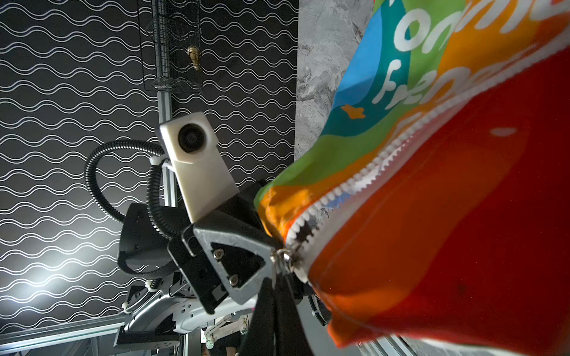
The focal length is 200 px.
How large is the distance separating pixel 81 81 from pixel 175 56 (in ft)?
0.80

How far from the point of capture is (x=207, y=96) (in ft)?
1.98

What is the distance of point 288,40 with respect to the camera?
0.65 metres

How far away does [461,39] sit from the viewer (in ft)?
0.41

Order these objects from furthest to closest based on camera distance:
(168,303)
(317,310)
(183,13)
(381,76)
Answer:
1. (183,13)
2. (317,310)
3. (168,303)
4. (381,76)

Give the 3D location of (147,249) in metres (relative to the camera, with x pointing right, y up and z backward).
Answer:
(-0.143, -0.069, -0.203)

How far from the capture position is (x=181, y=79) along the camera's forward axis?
55.9 centimetres

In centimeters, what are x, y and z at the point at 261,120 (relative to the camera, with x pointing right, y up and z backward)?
(-8.0, 18.1, -66.5)

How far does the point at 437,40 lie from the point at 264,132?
22.36 inches

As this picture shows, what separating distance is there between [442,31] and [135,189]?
71.0cm

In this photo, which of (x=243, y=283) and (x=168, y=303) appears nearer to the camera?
(x=243, y=283)

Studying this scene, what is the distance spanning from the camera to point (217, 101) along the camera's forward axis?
61.3 centimetres

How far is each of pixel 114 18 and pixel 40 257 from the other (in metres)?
0.65

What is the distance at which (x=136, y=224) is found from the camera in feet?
0.65

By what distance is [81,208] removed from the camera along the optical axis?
537 millimetres

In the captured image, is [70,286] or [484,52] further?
[70,286]

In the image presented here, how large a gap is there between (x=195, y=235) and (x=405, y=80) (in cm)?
18.2

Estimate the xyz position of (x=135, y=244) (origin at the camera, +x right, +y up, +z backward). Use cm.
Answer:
(-15.3, -6.3, -19.7)

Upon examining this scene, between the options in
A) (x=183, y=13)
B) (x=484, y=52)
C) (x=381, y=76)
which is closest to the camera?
(x=484, y=52)

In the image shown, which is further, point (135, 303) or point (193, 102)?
point (193, 102)

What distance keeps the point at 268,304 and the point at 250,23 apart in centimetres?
73.2

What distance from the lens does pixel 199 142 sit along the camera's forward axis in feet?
0.52

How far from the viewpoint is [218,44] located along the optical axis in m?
0.59
